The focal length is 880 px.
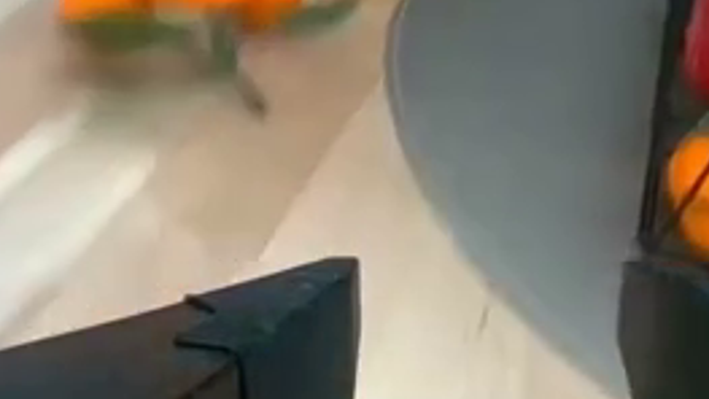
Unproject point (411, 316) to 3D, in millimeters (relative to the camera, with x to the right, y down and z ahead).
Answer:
(19, 38, 286)

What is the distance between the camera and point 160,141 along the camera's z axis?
32.2 centimetres

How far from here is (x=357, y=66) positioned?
37.1 cm

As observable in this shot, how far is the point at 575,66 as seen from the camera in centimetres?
39.4

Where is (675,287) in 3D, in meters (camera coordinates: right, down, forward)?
(0.034, 0.009, 0.092)

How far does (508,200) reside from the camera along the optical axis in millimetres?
326

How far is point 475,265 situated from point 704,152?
0.298 ft

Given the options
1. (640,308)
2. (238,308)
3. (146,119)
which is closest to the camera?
(238,308)

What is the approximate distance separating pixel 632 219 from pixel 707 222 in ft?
0.120

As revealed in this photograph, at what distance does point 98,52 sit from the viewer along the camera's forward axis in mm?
350

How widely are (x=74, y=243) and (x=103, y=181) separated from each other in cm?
2.8

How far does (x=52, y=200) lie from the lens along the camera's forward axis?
295 mm

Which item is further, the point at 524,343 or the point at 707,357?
the point at 524,343

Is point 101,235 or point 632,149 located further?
point 632,149

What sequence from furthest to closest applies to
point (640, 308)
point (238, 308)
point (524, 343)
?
point (524, 343) → point (640, 308) → point (238, 308)

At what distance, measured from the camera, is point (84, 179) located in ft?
0.994

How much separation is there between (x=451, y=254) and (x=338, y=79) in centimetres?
9.8

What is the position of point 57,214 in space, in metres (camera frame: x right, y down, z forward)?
(-0.096, 0.004, 0.291)

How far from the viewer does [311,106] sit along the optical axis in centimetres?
34.9

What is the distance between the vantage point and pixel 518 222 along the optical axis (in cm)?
31.9

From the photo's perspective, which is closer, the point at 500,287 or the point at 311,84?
the point at 500,287

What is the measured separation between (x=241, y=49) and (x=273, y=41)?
1.6 centimetres
